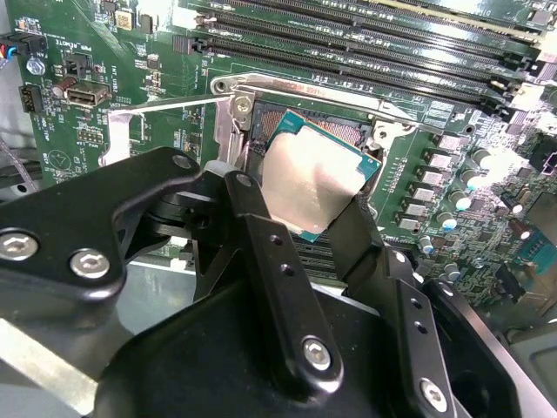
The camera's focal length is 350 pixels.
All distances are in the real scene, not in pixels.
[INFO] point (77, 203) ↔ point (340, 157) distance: 4.0 inches
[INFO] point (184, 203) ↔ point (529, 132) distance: 6.8 inches
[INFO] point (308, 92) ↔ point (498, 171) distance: 4.4 inches
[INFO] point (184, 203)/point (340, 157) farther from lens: point (340, 157)
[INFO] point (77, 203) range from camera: 2.9 inches
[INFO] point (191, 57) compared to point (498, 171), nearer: point (191, 57)
